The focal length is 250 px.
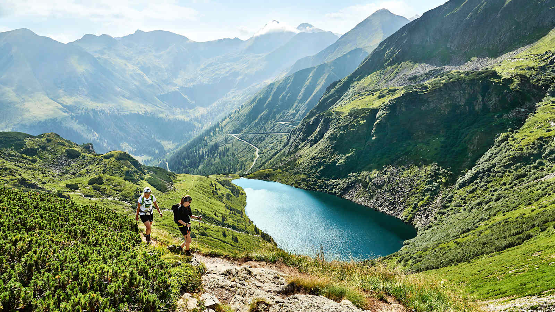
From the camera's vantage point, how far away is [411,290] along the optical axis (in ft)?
41.8

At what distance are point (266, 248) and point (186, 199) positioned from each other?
7810mm

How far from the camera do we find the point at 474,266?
39562 millimetres

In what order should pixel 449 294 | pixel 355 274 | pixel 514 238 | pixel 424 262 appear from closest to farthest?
pixel 449 294, pixel 355 274, pixel 514 238, pixel 424 262

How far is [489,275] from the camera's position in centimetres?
3080

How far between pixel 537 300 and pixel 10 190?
41081mm

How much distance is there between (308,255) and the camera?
66.8 feet

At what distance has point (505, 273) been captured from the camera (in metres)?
28.9

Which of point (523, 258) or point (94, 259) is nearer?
point (94, 259)

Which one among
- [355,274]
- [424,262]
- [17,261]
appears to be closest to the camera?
[17,261]

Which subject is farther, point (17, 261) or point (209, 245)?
point (209, 245)

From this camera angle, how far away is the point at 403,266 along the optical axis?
5981cm

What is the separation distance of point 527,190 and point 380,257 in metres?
48.4

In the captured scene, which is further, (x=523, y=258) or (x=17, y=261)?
(x=523, y=258)

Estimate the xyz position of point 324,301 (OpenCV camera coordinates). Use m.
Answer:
(2.12, 6.60, 11.40)

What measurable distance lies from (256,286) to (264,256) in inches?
219

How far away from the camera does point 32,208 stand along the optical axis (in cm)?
1714

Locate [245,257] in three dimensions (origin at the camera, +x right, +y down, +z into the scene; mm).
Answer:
(-2481, 7845, 19391)

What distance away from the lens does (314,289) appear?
13.0 m

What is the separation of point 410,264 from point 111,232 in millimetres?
64807

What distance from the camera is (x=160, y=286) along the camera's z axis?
10.5 meters

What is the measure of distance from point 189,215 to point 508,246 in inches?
2174

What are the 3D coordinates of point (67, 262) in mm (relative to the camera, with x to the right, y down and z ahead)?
(-8773, 4477, 10492)
